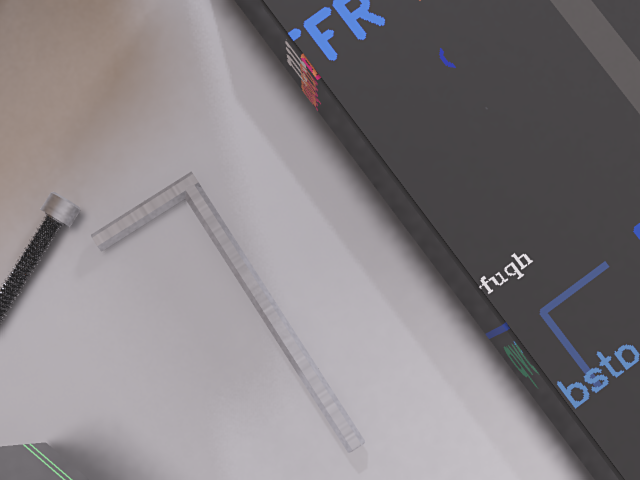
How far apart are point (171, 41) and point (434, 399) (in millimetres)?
123

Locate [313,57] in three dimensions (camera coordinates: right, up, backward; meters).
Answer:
(-0.002, 0.046, -0.327)

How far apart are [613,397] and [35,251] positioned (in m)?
0.15

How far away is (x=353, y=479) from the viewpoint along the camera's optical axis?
0.35 m

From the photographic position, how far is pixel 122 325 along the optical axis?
0.35 metres

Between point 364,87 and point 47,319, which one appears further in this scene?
point 47,319

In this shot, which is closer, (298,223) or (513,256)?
(513,256)

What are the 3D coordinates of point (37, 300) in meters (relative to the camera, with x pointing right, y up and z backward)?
(-0.077, -0.016, -0.354)

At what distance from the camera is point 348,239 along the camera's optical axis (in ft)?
1.17

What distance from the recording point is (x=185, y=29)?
364 millimetres

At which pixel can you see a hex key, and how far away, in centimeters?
(248, 284), 35.0 centimeters

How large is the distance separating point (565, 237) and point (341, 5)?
0.08 metres

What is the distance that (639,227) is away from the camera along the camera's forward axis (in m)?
0.32

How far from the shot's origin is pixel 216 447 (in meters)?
0.35

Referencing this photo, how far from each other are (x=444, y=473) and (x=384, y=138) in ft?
0.30

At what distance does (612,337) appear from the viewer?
12.48 inches

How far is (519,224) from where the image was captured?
321 mm
